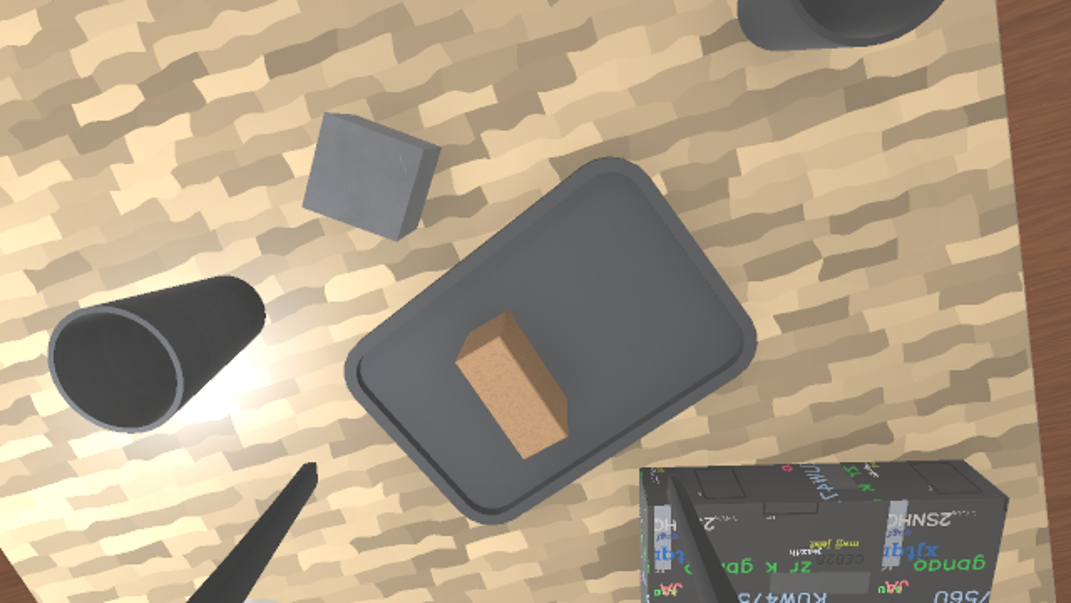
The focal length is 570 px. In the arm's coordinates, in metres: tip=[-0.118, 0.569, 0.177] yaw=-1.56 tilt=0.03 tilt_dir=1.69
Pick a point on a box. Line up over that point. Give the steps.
Box: pixel (514, 384)
Where the gripper would land: (537, 263)
Offset right in the image ≈ -0.010 m
Offset up in the image ≈ -0.056 m
Image right, in the arm's axes = (cos(yaw), sin(yaw)) = (cos(-1.56), sin(-1.56)) = (0.011, -1.000)
Image up, in the arm's axes = (-sin(yaw), cos(yaw)) = (1.000, 0.011)
Move = offset right · image right + offset up · image up = -0.010 · (0.011, -1.000) + (-0.056) · (1.000, 0.011) = (-0.056, 0.009) m
New position = tip + move = (-0.118, 0.569) + (-0.056, 0.009) = (-0.174, 0.578) m
Distance to move = √((-0.056)² + 0.009²) = 0.057 m
Lined up before the move (within 0.02 m)? 0.057 ≥ 0.02, so no
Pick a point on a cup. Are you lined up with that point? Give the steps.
Cup: pixel (134, 362)
Where the gripper would land: (537, 263)
Offset right in the image ≈ -0.218 m
Offset up in the image ≈ -0.051 m
Image right, in the arm's axes = (cos(yaw), sin(yaw)) = (cos(-1.56), sin(-1.56)) = (0.011, -1.000)
Image up, in the arm's axes = (-sin(yaw), cos(yaw)) = (1.000, 0.011)
Move = offset right · image right + offset up · image up = -0.218 · (0.011, -1.000) + (-0.051) · (1.000, 0.011) = (-0.053, 0.217) m
New position = tip + move = (-0.118, 0.569) + (-0.053, 0.217) = (-0.171, 0.786) m
Distance to move = √((-0.053)² + 0.217²) = 0.223 m
Lined up (within 0.02 m)? 0.223 ≥ 0.02, so no
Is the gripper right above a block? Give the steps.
Block: pixel (370, 175)
Where the gripper would land: (537, 263)
Offset right in the image ≈ -0.085 m
Offset up in the image ≈ 0.053 m
Image right, in the arm's axes = (cos(yaw), sin(yaw)) = (cos(-1.56), sin(-1.56)) = (0.011, -1.000)
Image up, in the arm's axes = (-sin(yaw), cos(yaw)) = (1.000, 0.011)
Move = offset right · image right + offset up · image up = -0.085 · (0.011, -1.000) + 0.053 · (1.000, 0.011) = (0.052, 0.086) m
New position = tip + move = (-0.118, 0.569) + (0.052, 0.086) = (-0.066, 0.655) m
Distance to move = √(0.052² + 0.086²) = 0.100 m
Lined up (within 0.02 m)? 0.100 ≥ 0.02, so no
